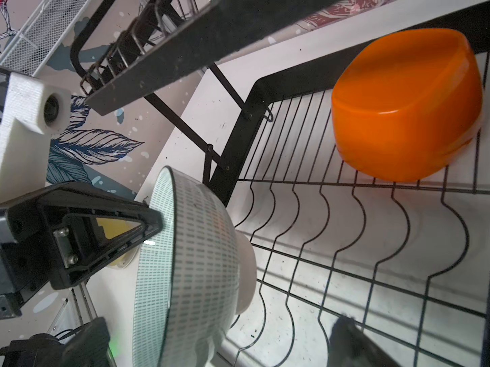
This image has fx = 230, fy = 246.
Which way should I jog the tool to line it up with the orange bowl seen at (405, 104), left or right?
Right
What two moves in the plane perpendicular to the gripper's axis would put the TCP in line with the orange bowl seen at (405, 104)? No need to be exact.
14 centimeters to the right; 7 centimeters up
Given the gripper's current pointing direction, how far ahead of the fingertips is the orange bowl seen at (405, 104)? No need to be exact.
12 centimeters
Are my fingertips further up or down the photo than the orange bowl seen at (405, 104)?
Down
